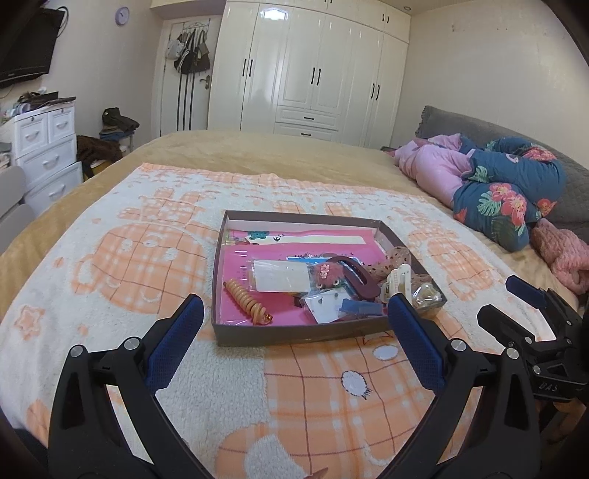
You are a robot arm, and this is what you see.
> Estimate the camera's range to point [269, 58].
Roughly 198cm
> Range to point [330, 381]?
Roughly 18cm
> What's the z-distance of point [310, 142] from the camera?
Roughly 147cm
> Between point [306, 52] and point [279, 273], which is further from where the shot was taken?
Point [306, 52]
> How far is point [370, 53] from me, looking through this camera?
Roughly 202cm
